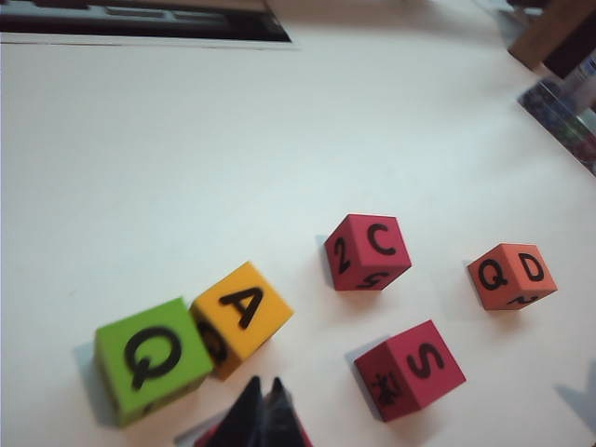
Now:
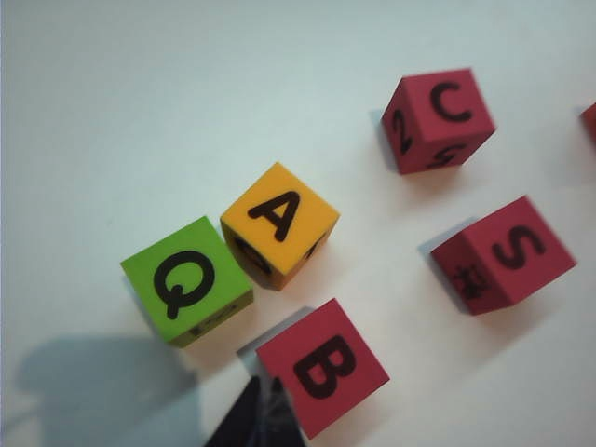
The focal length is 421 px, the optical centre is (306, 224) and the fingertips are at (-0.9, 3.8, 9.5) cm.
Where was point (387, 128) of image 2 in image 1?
[329, 252]
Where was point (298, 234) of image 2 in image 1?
[258, 325]
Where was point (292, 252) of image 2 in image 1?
[251, 341]
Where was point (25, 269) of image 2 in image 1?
out of view
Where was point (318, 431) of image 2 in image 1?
out of view
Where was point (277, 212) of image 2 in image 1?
[243, 303]
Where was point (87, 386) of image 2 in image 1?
out of view
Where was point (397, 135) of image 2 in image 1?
[337, 258]
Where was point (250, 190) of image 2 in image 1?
[223, 281]
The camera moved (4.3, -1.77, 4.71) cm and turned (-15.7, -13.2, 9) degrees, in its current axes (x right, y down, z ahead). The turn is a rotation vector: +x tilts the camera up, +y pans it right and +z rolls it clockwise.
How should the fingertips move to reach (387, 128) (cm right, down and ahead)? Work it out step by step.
Match in image 1: (329, 252)
Lens distortion: small
Without the rotation = (329, 252) rotated by (15.7, 13.2, -9) degrees = (426, 122)
Disparity in x = 426 - 387 = 39 px
Pixels from centre = 426 - 306 = 120 px
Depth = (focal length * move right - pixels from centre * move ahead) / disparity = (421 * 4.3 - 120 * 4.71) / 39 = (1810.3 - 565.2) / 39 = 1245.1 / 39 = 31.9 cm
Right of the camera = (x - centre x) * depth / focal length = (387 - 306) * 31.9 / 421 = 6.1 cm
Down from the camera = (y - centre y) * depth / focal length = (128 - 224) * 31.9 / 421 = -7.3 cm
Offset = (right, down, depth) - fingertips = (6.1, -7.3, 31.9) - (-0.9, 3.8, 9.5) = (7.0, -11.1, 22.4) cm
Between the fingers? no
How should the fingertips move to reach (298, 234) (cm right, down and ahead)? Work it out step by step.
Match in image 1: (258, 325)
Lens distortion: small
Without the rotation = (258, 325) rotated by (15.7, 13.2, -9) degrees = (363, 206)
Disparity in x = 363 - 298 = 65 px
Pixels from centre = 363 - 306 = 57 px
Depth = (focal length * move right - pixels from centre * move ahead) / disparity = (421 * 4.3 - 57 * 4.71) / 65 = (1810.3 - 268.47) / 65 = 1541.83 / 65 = 23.7 cm
Right of the camera = (x - centre x) * depth / focal length = (298 - 306) * 23.7 / 421 = -0.5 cm
Down from the camera = (y - centre y) * depth / focal length = (234 - 224) * 23.7 / 421 = 0.6 cm
Offset = (right, down, depth) - fingertips = (-0.5, 0.6, 23.7) - (-0.9, 3.8, 9.5) = (0.4, -3.2, 14.2) cm
Between the fingers? no
